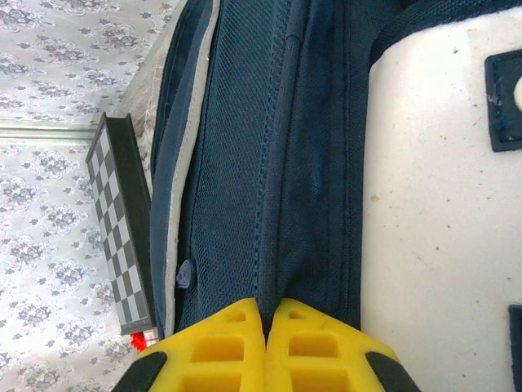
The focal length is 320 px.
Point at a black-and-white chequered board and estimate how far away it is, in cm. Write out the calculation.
Location: (118, 244)
Endpoints: (95, 140), (137, 330)
Apparent size = √((137 - 95)² + (330 - 140)²) = 195 px
Real size ≈ 34.1 cm
Distance from the camera = focal length · real size / apparent size = 320 · 34.1 / 195 = 56.0 cm
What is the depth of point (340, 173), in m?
0.100
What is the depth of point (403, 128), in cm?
8.7
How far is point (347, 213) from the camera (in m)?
0.099
